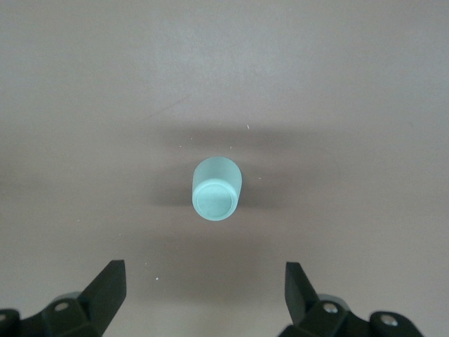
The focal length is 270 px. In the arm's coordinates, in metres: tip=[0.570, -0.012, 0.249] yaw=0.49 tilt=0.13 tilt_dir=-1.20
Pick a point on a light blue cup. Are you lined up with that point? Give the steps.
Light blue cup: pixel (217, 175)
Where the gripper would land: (217, 185)
Error right in the picture ~ -0.001 m
Error up in the picture ~ 0.007 m
Picture right, in the arm's axes = (cos(yaw), sin(yaw)) = (cos(0.49), sin(0.49)) = (0.882, 0.471)
Picture up, in the arm's axes = (-sin(yaw), cos(yaw)) = (-0.471, 0.882)
Move = error right * picture right + error up * picture up = -0.001 * (0.882, 0.471) + 0.007 * (-0.471, 0.882) = (-0.004, 0.006) m
New position = tip + move = (0.570, -0.012) + (-0.004, 0.006) = (0.566, -0.006) m
Distance to move = sqrt((-0.004)**2 + 0.006**2) = 0.007 m
Lined up (within 0.02 m)? 0.007 < 0.02, so yes
